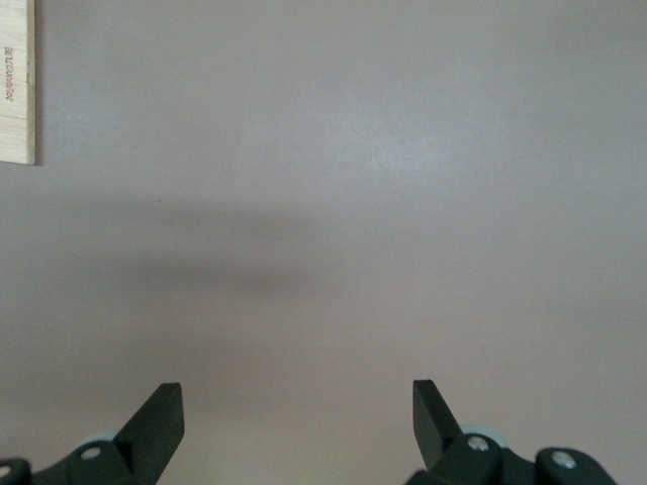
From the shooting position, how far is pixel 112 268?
0.601m

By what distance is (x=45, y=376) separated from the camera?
629 millimetres

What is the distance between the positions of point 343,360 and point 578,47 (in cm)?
57.8

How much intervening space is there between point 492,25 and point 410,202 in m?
0.272

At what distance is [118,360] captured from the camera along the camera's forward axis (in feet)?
2.054

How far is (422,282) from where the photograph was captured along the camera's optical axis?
0.609 metres

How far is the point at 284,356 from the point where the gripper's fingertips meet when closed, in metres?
0.481

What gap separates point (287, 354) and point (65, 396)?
14.72 inches

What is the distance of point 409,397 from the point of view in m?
0.641

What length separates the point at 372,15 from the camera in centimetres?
54.4

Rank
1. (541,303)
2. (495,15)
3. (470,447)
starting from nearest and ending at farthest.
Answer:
(470,447)
(495,15)
(541,303)

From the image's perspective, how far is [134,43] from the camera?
0.548 meters

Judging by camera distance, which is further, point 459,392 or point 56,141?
point 459,392

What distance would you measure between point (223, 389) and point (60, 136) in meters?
0.458

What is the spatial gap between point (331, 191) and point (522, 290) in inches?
13.31

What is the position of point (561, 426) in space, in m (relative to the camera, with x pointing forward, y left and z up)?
(0.652, -0.397, -0.308)

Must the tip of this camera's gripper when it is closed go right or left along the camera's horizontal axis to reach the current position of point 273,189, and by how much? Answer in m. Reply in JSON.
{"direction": "left", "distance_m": 0.067}

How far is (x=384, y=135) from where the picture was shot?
1.876 feet

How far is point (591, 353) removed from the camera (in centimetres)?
63.0

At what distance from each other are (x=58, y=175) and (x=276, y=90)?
0.349 meters

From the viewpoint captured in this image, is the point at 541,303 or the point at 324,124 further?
the point at 541,303

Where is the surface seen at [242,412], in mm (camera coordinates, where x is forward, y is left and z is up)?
(642, 138, -278)

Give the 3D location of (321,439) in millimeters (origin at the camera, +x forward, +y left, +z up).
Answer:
(651, 7, -326)

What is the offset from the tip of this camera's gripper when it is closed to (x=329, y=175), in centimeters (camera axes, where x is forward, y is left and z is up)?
(41.7, -1.5, 16.2)

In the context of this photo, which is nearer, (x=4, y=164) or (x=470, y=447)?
(x=470, y=447)

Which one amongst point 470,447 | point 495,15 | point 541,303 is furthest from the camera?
point 541,303

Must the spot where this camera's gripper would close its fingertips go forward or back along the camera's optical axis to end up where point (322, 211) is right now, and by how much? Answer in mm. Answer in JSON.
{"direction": "forward", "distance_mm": 426}
